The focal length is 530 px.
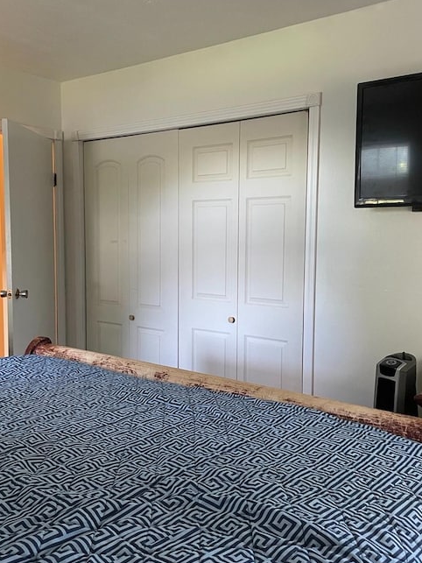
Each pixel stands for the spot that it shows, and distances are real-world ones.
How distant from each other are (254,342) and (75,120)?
2162 mm

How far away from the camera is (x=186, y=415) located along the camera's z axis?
153cm

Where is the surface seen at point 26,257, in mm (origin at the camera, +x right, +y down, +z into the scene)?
(-1243, -159, 3570)

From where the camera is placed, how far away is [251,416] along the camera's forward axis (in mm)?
1521

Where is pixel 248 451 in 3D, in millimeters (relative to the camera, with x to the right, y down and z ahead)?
(89, 408, 1257)

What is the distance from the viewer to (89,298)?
4.04 m

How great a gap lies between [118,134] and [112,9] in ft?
3.78

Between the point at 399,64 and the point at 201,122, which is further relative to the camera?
the point at 201,122

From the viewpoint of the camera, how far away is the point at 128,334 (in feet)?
12.5

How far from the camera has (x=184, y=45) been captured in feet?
10.3

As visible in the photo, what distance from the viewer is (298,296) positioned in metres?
2.95

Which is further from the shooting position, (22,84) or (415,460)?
(22,84)

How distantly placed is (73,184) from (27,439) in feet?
9.61

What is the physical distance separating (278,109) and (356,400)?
1.64 metres

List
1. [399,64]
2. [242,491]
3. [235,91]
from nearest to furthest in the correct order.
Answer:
[242,491] < [399,64] < [235,91]

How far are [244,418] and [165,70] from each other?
2.61m

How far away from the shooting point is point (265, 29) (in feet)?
9.46

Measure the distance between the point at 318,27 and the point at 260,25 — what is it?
31 centimetres

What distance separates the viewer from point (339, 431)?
1393mm

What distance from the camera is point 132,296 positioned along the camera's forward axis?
377cm

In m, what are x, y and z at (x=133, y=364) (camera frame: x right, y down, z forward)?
(-0.31, 0.33, 2.12)

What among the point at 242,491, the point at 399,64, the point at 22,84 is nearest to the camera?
the point at 242,491
